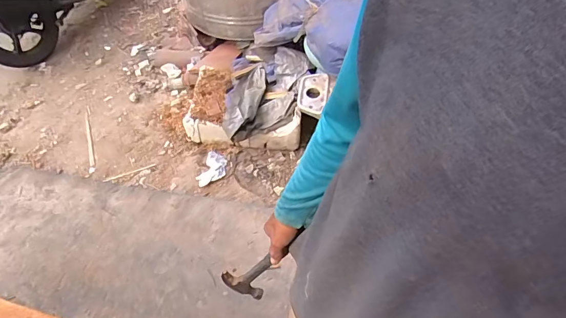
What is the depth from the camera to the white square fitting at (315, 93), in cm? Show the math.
Edge pixels: (315, 73), (315, 118)
Real size parallel to the image plane ≈ 17.5 cm
Size in pixels = 118 − 73 = 45 px
Focal length ≈ 390 px
Depth = focal length × real size ÷ size in pixels = 390 × 17.5 ÷ 45 = 151.7 cm
